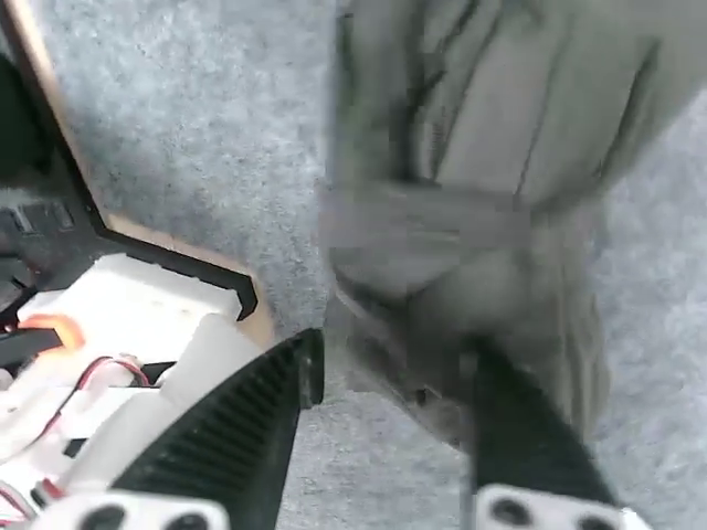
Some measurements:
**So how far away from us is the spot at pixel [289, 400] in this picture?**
roughly 111 mm

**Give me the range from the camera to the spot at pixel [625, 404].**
roughly 226 mm

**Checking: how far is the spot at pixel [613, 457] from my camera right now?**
roughly 242 mm

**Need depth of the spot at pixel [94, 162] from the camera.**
roughly 185 mm

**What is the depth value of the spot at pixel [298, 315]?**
roughly 213 mm

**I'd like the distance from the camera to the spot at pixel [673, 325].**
roughly 205 mm

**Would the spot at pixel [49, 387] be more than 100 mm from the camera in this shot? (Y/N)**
Y

